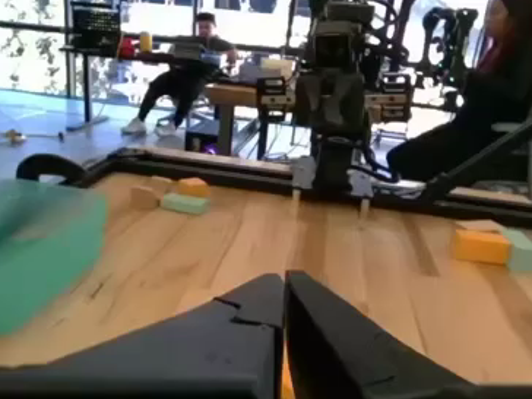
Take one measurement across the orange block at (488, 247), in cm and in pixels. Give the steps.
Physical size ≈ 6.4 cm
Endpoints: (453, 244), (508, 249)
Apparent size = √((508 - 453)² + (249 - 244)²) = 55 px
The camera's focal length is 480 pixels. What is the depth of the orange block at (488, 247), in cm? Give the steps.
Depth = focal length × physical size / apparent size = 480 × 6.4 / 55 = 55.9 cm
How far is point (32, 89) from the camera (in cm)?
456.0
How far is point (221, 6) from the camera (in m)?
4.147
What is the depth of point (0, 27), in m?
4.354
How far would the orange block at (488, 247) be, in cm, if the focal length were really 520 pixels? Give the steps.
Depth = focal length × physical size / apparent size = 520 × 6.4 / 55 = 60.5 cm
